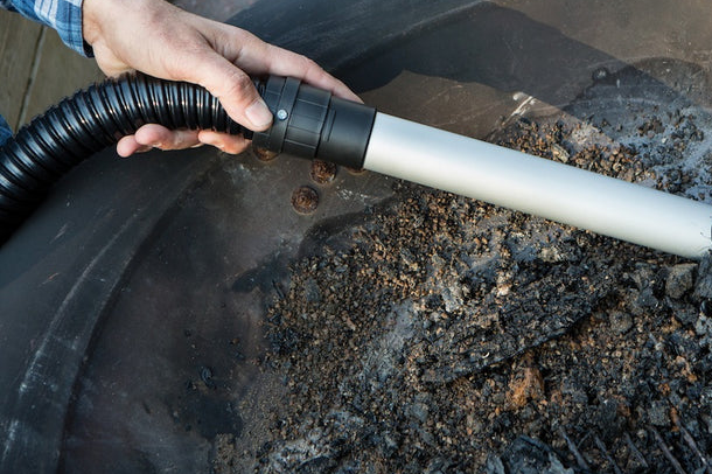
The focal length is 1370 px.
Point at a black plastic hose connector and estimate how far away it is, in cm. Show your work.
Pixel: (314, 124)
Opposite edges: (262, 95), (367, 141)
Size in the image = sqrt((367 - 262)^2 + (141 - 95)^2) = 115 px
Real size: about 8.9 cm
Depth = focal length * real size / size in the image = 1370 * 8.9 / 115 = 106.0 cm
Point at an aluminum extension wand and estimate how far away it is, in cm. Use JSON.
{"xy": [481, 171], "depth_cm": 106.3}
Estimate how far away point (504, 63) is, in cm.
113.2
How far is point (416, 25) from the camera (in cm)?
110.2
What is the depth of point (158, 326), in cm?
105.9
